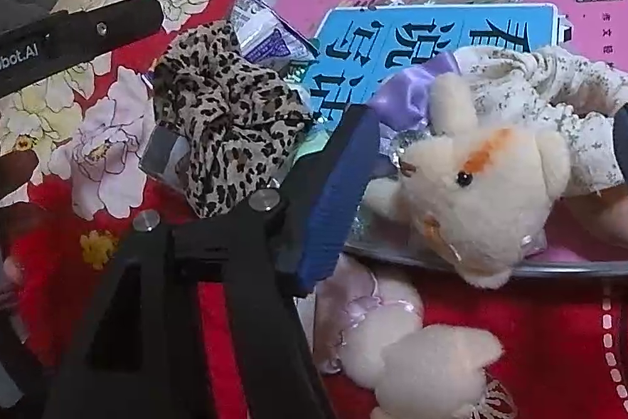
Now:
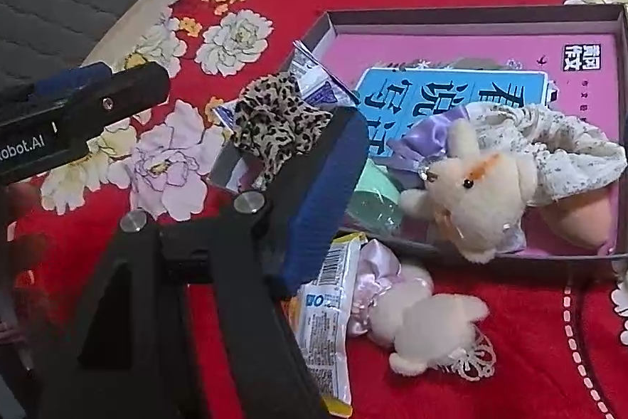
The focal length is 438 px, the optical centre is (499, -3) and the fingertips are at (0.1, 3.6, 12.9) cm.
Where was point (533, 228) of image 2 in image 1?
[556, 224]
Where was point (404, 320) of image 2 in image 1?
[386, 364]
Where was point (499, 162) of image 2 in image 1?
[510, 142]
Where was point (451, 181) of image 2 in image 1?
[437, 175]
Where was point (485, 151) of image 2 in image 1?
[485, 120]
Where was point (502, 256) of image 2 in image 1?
[519, 274]
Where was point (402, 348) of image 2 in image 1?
[387, 402]
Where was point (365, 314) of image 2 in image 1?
[333, 353]
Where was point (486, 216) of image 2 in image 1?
[493, 226]
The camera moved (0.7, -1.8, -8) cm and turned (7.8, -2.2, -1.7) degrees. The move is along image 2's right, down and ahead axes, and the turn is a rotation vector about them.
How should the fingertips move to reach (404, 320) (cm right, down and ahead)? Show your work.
Same point in image 1: (386, 364)
Lens distortion: too large to triangulate
Estimated depth: about 17.8 cm
Right of the camera: about -5.0 cm
Down from the camera: about 16.8 cm
Offset = (right, down, depth) - fingertips = (-5.0, 16.8, 17.8) - (0.1, 3.6, 12.9) = (-5.1, 13.2, 4.9) cm
If I closed now, would that point be between the fingertips? no
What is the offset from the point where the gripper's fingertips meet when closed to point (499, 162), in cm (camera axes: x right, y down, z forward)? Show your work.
Same point in image 1: (510, 142)
Lens distortion: too large to triangulate
Estimated depth: about 20.8 cm
Right of the camera: about 0.0 cm
Down from the camera: about 8.2 cm
Offset = (right, down, depth) - fingertips = (0.0, 8.2, 20.8) - (0.1, 3.6, 12.9) = (-0.1, 4.6, 7.9) cm
If I closed now, would that point be between the fingertips? no
